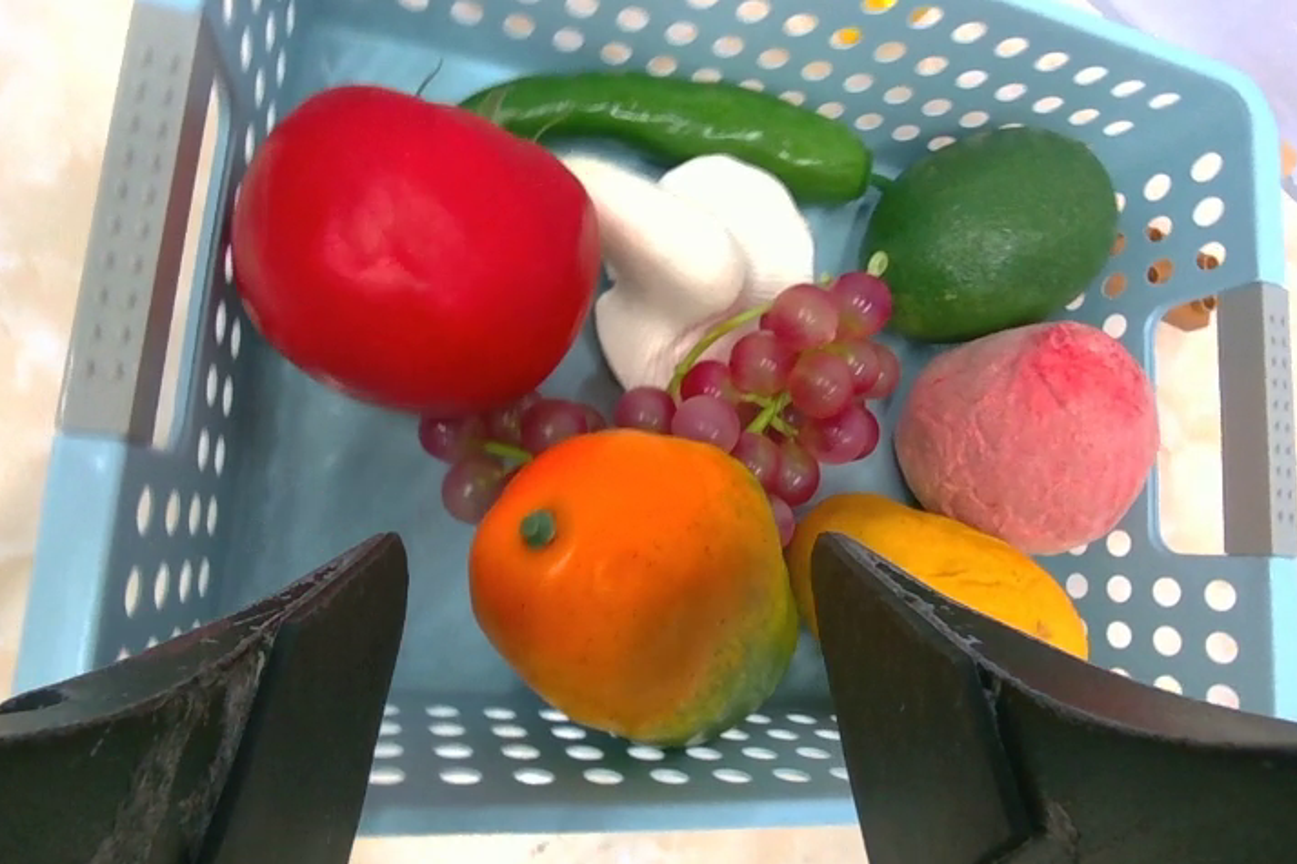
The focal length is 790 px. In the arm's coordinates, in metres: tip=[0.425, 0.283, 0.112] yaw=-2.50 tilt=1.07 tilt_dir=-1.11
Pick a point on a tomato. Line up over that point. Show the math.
Tomato: pixel (412, 217)
Where the gripper would land: (607, 550)
Error right in the picture ≈ -0.039 m
Error up in the picture ≈ 0.064 m
Picture right, in the arm's axes = (cos(yaw), sin(yaw)) = (cos(-2.50), sin(-2.50)) = (-0.801, -0.598)
Picture up, in the arm's axes = (-sin(yaw), cos(yaw)) = (0.598, -0.801)
Move = error right × picture right + error up × picture up = -0.039 × (-0.801, -0.598) + 0.064 × (0.598, -0.801) = (0.070, -0.028) m
Goal = tip + move = (0.425, 0.283) + (0.070, -0.028) = (0.495, 0.255) m
Length of the move = √(0.070² + (-0.028)²) = 0.075 m
Lined up before moving (within 0.02 m)? 0.075 ≥ 0.02, so no
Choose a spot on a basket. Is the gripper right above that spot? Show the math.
Basket: pixel (202, 504)
Where the gripper would land: (607, 550)
Error right in the picture ≈ -0.079 m
Error up in the picture ≈ 0.011 m
Picture right, in the arm's axes = (cos(yaw), sin(yaw)) = (cos(-2.50), sin(-2.50)) = (-0.801, -0.598)
Picture up, in the arm's axes = (-sin(yaw), cos(yaw)) = (0.598, -0.801)
Move = error right × picture right + error up × picture up = -0.079 × (-0.801, -0.598) + 0.011 × (0.598, -0.801) = (0.070, 0.038) m
Goal = tip + move = (0.425, 0.283) + (0.070, 0.038) = (0.495, 0.321) m
Length of the move = √(0.070² + 0.038²) = 0.080 m
Lined up (within 0.02 m)? 0.080 ≥ 0.02, so no
